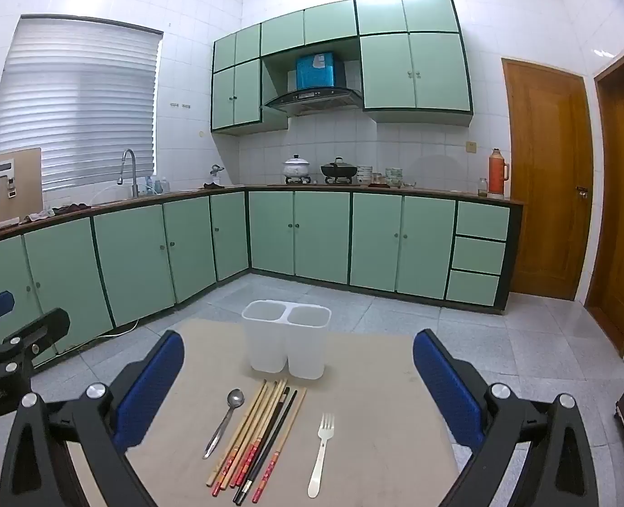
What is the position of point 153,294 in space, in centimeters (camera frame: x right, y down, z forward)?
(-100.6, 26.2, 155.3)

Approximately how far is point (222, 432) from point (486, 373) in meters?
1.28

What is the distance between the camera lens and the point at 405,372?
48.0cm

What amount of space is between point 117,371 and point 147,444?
109.8 cm

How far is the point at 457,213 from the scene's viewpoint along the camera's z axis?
5.213 feet

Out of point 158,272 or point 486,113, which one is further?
point 486,113

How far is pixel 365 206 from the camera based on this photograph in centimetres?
187.2

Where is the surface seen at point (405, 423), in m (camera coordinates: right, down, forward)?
(0.149, 0.263, 0.357)

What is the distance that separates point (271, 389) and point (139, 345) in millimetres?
1268

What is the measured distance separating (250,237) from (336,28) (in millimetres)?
1941

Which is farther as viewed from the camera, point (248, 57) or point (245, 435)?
point (248, 57)

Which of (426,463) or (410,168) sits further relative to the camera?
(410,168)

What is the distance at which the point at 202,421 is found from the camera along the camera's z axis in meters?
0.35

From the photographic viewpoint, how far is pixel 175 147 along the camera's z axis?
83.59 inches

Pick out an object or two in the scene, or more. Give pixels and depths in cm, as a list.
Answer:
- metal spoon (225, 419): 36.3 cm
- beige table (370, 412): 38.6 cm
- fork (321, 453): 31.1 cm
- white two-compartment utensil holder (287, 339): 45.8 cm

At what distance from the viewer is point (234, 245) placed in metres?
2.26

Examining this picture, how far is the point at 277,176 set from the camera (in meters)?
2.73

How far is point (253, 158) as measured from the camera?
110.67 inches
